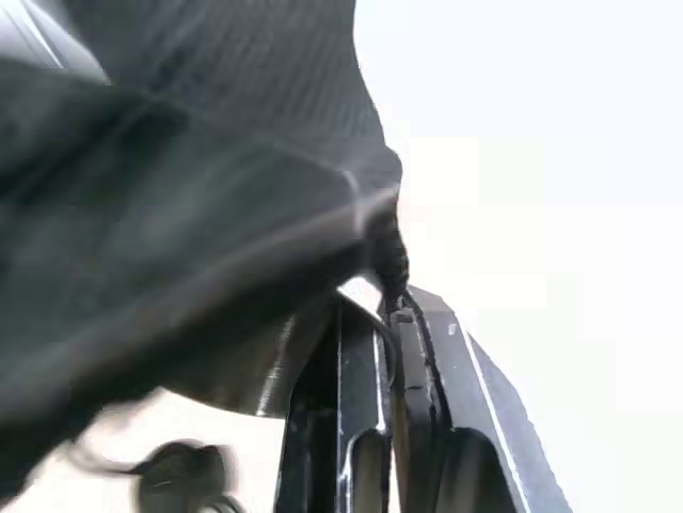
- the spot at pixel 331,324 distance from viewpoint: 7 centimetres
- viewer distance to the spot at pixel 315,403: 6 centimetres
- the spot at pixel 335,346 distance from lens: 6 centimetres
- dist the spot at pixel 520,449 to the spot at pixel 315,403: 3 centimetres
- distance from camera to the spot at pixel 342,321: 7 centimetres
